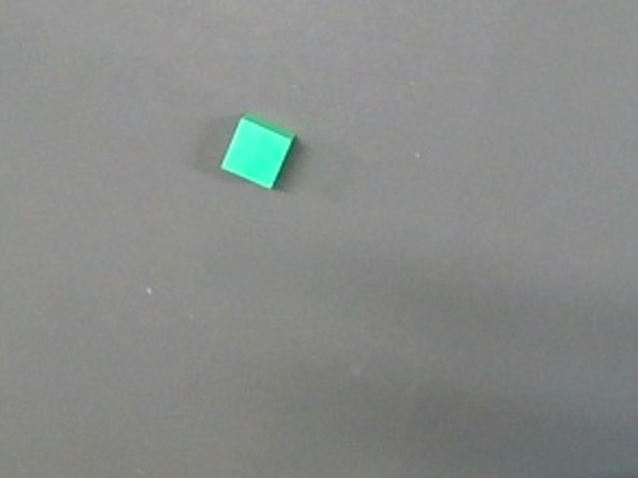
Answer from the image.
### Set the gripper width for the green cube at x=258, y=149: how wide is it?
To grasp the green cube at x=258, y=149, the gripper must open about 1.4 inches.

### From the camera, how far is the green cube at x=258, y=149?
The distance from the camera to the green cube at x=258, y=149 comes out to 21.9 inches.

